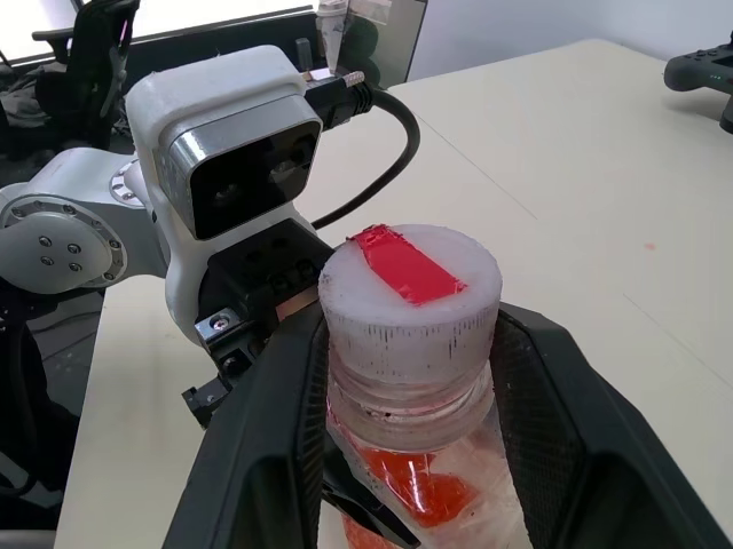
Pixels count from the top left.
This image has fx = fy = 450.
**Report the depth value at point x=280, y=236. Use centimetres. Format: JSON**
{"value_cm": 16.5}

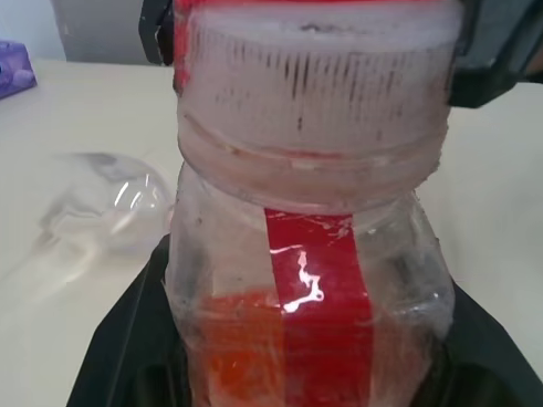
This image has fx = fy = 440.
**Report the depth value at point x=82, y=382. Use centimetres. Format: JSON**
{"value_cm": 5.6}

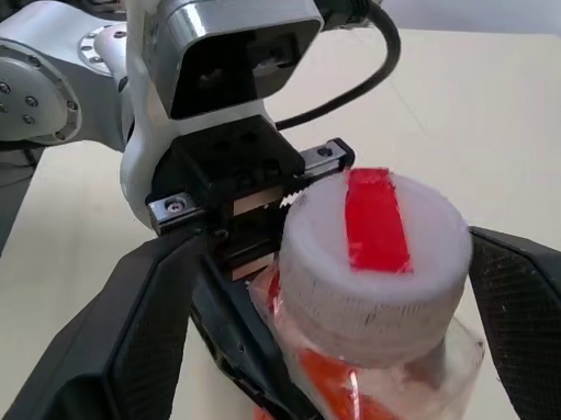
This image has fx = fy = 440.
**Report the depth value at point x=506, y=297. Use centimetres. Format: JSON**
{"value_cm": 8.1}

